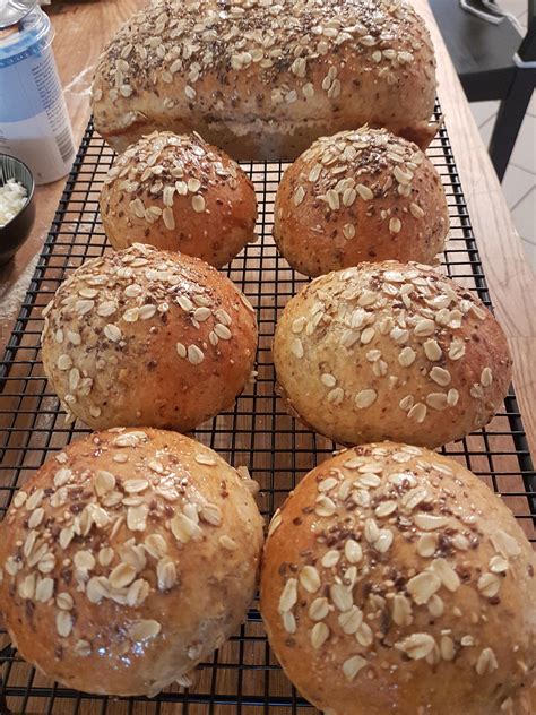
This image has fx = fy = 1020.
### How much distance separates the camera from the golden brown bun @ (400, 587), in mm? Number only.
332

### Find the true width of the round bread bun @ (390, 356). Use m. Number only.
0.092

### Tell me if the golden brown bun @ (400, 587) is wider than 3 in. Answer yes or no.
yes

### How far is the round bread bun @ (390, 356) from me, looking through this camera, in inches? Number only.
15.3

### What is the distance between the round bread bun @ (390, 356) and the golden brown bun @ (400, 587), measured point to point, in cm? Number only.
9.5

